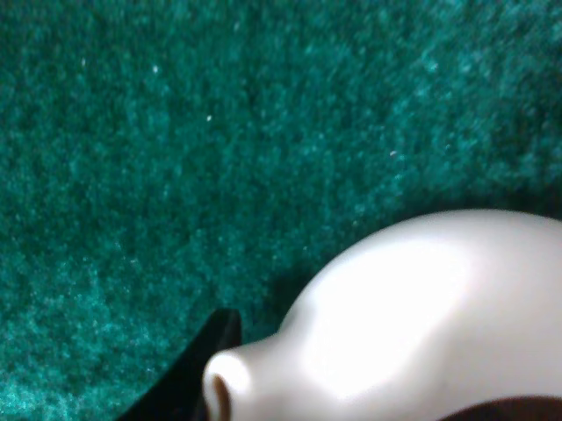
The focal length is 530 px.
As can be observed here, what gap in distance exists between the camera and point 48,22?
0.120 metres

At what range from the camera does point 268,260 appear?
140 millimetres

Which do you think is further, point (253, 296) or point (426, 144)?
point (253, 296)

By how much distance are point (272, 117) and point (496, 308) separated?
63mm

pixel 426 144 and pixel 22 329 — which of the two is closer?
pixel 426 144

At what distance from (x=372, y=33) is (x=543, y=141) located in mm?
46

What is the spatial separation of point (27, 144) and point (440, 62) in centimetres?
9.9

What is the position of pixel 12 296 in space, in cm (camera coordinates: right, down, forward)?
(-7.5, 2.5, 15.2)

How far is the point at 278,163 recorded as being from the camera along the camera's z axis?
0.129m

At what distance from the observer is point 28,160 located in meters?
0.134

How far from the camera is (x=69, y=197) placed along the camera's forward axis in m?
0.137

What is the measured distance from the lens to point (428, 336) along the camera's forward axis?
103 millimetres

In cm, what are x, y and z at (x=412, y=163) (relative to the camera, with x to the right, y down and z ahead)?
(3.1, -1.0, 12.6)

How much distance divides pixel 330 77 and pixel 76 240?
79 millimetres

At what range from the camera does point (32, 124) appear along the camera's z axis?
0.130 meters

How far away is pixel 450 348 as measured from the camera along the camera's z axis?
0.102 m

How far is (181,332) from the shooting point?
152 millimetres

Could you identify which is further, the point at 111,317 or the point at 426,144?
the point at 111,317

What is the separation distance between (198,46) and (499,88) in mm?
67

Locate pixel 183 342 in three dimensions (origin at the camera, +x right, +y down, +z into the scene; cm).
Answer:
(-2.8, 3.9, 15.4)

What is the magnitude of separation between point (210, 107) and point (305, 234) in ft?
0.130
